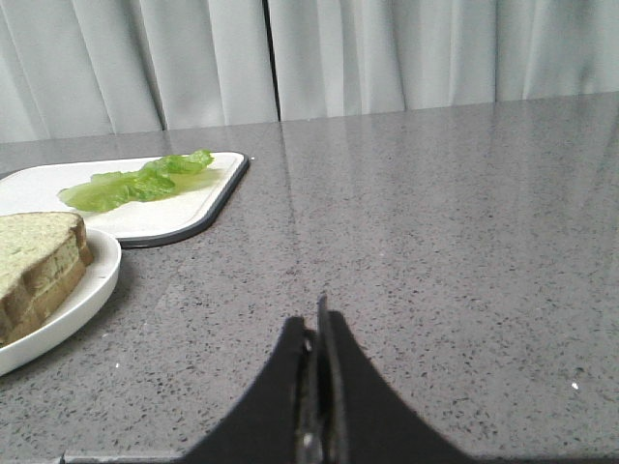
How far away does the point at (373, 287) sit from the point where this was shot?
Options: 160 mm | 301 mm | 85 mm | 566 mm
301 mm
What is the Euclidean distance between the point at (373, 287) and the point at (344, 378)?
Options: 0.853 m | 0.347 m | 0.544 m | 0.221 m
0.221 m
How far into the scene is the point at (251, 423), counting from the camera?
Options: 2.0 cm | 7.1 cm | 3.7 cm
7.1 cm
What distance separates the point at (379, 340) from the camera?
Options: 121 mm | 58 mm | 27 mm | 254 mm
254 mm
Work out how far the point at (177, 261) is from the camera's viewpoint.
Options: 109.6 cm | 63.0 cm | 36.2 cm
36.2 cm
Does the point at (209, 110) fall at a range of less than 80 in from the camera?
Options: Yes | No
Yes
